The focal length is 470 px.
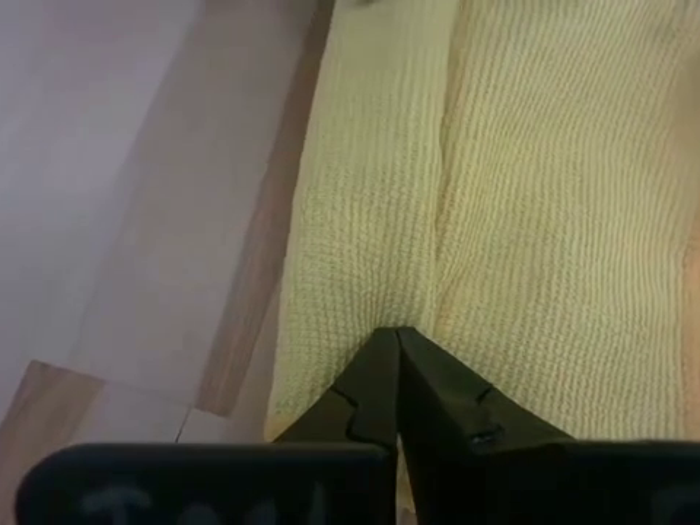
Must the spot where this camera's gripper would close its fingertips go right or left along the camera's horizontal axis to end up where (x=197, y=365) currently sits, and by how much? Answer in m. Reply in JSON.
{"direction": "left", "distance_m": 0.042}

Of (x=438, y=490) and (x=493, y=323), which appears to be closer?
(x=438, y=490)

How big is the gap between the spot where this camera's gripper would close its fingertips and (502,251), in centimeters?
3.4

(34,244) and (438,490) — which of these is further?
(34,244)

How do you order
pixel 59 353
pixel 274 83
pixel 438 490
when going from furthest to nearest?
1. pixel 274 83
2. pixel 59 353
3. pixel 438 490

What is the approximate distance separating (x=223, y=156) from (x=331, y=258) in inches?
1.42

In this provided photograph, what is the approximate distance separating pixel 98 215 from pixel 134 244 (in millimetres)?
10

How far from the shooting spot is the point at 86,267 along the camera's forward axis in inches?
3.88

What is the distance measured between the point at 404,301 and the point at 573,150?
0.06 metres

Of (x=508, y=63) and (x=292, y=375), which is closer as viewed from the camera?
(x=292, y=375)

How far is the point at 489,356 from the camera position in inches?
4.10

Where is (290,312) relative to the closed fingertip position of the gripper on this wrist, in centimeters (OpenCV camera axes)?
(-2.2, -0.8, -1.1)

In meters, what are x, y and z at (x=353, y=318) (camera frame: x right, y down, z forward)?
(0.001, 0.012, 0.099)

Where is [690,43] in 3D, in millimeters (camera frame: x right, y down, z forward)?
(98, -63, 135)

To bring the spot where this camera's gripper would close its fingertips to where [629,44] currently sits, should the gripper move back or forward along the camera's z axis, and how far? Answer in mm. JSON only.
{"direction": "forward", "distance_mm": 23}

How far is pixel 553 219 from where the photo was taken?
0.11m

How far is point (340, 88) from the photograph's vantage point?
0.11m

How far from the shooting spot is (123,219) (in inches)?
4.02

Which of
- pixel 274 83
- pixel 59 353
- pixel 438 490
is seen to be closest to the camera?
pixel 438 490

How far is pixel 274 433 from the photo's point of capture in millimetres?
95

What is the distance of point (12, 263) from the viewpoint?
9.6cm

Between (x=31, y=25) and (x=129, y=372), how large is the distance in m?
0.08

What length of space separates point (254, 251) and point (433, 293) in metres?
0.04

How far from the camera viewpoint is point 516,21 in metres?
0.12

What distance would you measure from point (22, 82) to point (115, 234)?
0.04 metres

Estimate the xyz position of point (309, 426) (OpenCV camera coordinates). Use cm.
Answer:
(-0.5, 2.2, 6.2)

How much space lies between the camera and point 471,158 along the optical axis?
0.380 ft
